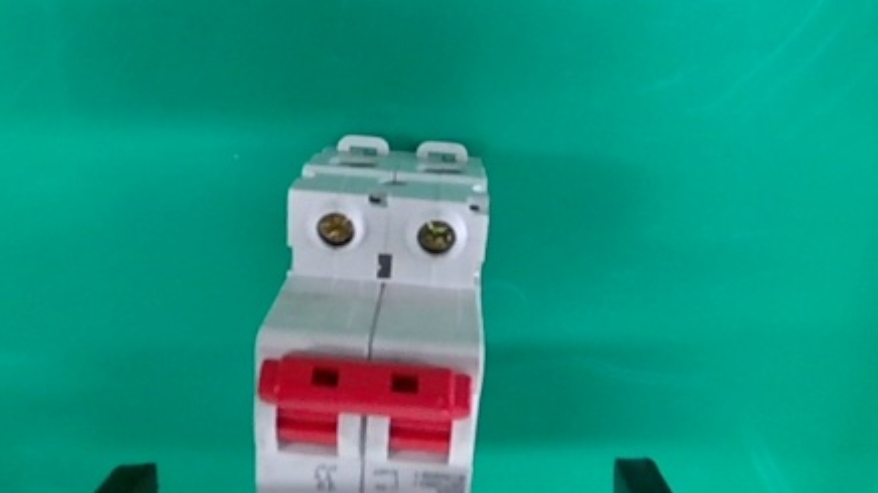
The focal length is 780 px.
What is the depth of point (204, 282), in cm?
19.1
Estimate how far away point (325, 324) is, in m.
0.130
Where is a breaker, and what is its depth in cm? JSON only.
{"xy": [367, 355], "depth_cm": 12.7}
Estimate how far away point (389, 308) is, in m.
0.137
